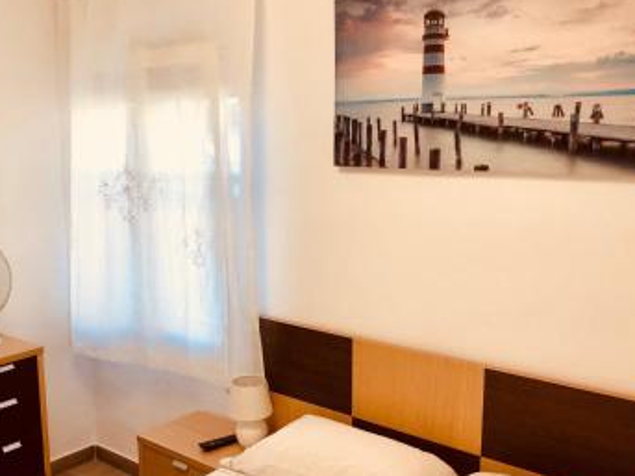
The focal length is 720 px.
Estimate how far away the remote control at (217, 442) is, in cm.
285.7
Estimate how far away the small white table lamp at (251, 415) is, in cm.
278.5
